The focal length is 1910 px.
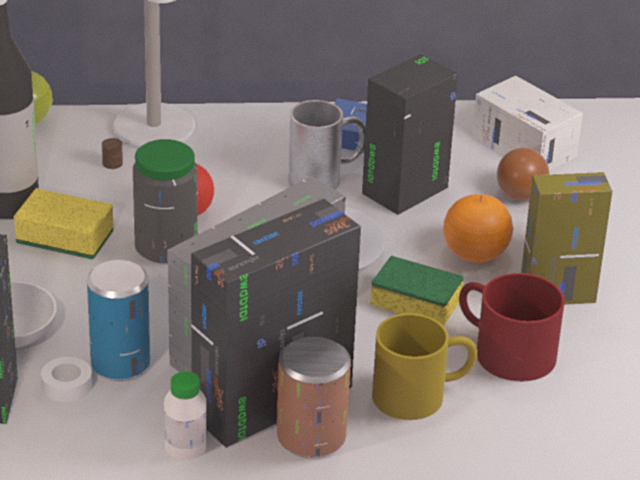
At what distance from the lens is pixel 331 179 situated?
2.40 meters

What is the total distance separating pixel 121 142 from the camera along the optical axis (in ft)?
7.98

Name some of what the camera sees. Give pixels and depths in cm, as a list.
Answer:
- box [526,121]: 243.6 cm

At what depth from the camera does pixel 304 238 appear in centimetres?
195.1

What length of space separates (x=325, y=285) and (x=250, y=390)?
0.443ft

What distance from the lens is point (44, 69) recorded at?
2.86 metres

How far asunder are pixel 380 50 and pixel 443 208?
0.56 metres

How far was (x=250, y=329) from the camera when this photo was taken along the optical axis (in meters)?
1.94

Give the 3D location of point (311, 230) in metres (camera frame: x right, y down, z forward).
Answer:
(-0.009, -0.010, 1.963)

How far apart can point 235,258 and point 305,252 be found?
73 millimetres

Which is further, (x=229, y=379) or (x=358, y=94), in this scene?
(x=358, y=94)

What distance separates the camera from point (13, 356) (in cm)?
205.7

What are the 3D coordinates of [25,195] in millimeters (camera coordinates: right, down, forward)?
(-360, -54, 2330)

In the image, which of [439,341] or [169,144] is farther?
[169,144]

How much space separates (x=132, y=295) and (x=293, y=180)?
1.421 feet

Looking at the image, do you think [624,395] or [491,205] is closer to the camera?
[624,395]

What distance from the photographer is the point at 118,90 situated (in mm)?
2892

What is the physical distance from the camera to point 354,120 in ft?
7.85
